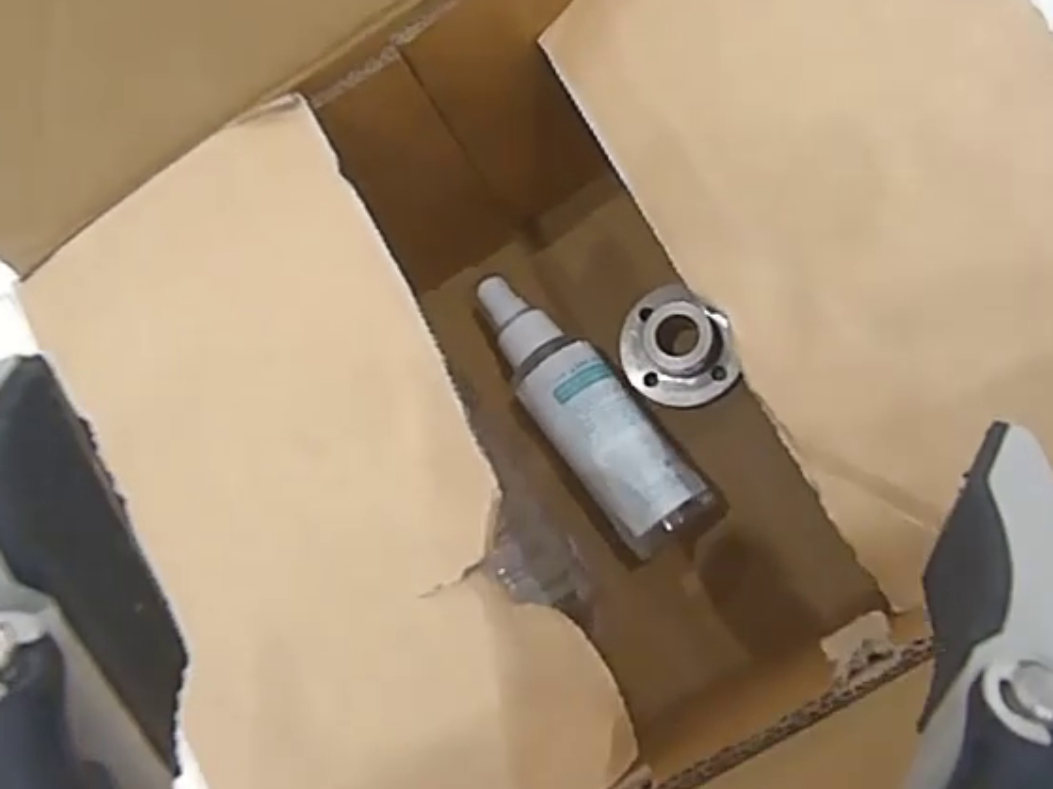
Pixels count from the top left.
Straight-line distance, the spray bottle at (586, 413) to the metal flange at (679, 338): 0.057 m.
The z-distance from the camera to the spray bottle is 0.368 m.
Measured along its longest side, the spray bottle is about 0.142 m.
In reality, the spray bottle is 0.040 m wide.
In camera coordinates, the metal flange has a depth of 0.392 m.
